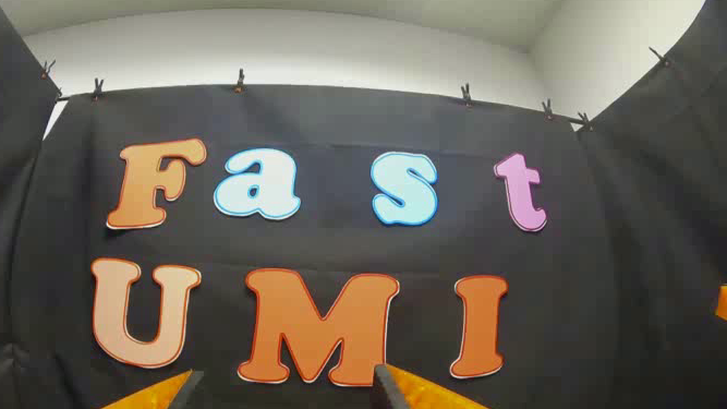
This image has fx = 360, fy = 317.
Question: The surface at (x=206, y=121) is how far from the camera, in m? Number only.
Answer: 0.89

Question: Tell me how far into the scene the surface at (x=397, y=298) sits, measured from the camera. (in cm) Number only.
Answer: 74

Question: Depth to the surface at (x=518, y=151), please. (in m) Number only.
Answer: 1.01

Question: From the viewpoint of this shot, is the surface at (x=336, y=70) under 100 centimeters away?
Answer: no

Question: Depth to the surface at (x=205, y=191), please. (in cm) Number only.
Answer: 79

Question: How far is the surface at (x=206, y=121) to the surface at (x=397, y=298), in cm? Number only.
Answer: 73

